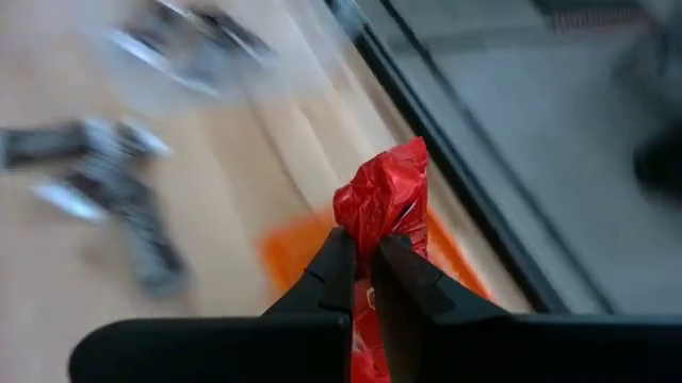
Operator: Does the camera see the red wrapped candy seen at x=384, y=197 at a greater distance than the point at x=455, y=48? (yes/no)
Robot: no
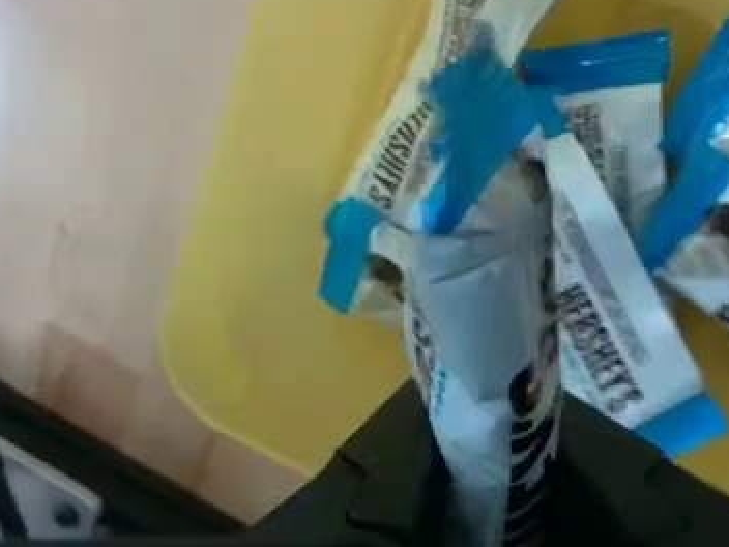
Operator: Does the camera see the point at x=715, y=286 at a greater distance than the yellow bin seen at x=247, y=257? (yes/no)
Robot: no
